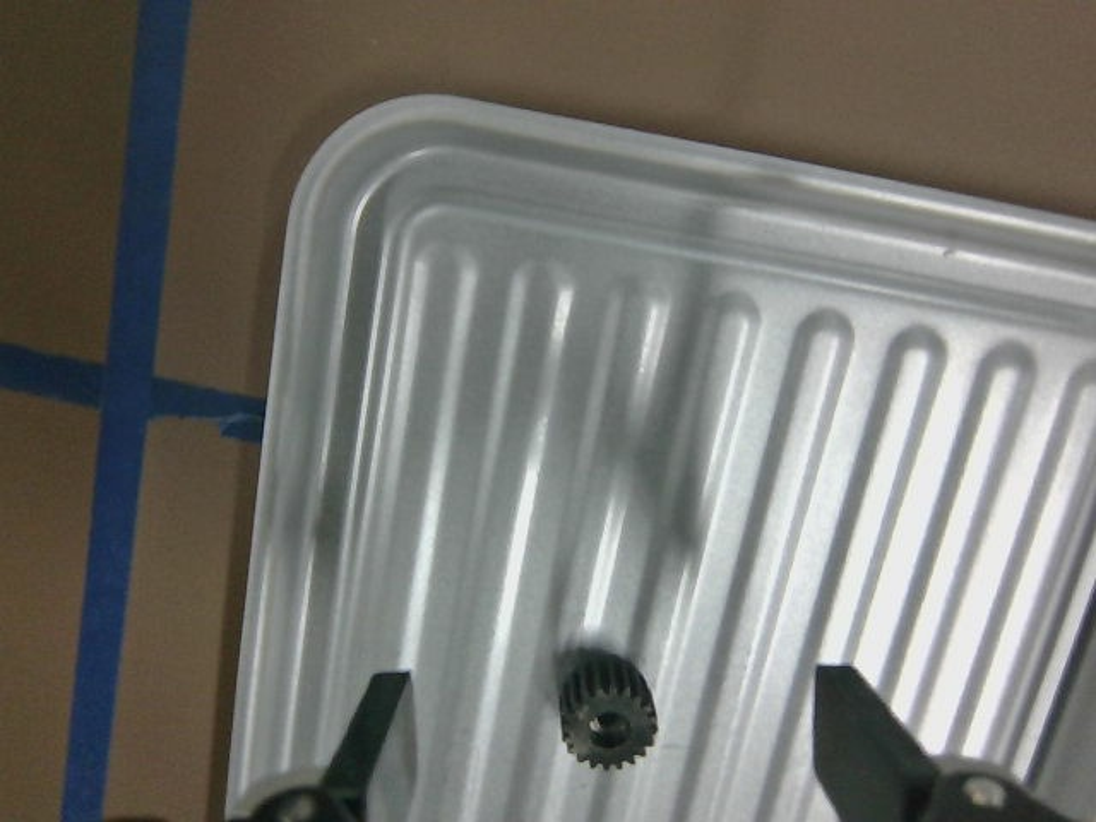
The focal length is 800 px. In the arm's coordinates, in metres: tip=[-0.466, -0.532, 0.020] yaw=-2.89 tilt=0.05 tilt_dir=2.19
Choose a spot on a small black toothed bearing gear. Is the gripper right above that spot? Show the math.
Small black toothed bearing gear: pixel (607, 702)
Going straight down, the gripper lands at: (600, 644)
Offset right in the picture ≈ 0.000 m
Offset up in the picture ≈ -0.007 m
Picture right, in the arm's axes = (cos(yaw), sin(yaw)) = (cos(-2.89), sin(-2.89)) = (-0.969, -0.249)
Picture up, in the arm's axes = (-sin(yaw), cos(yaw)) = (0.249, -0.969)
Move = offset right * picture right + offset up * picture up = 0.000 * (-0.969, -0.249) + (-0.007) * (0.249, -0.969) = (-0.002, 0.007) m
New position = tip + move = (-0.466, -0.532) + (-0.002, 0.007) = (-0.468, -0.525) m
Length of the move = sqrt((-0.002)^2 + 0.007^2) = 0.007 m
Lined up (within 0.02 m)? 0.007 < 0.02, so yes
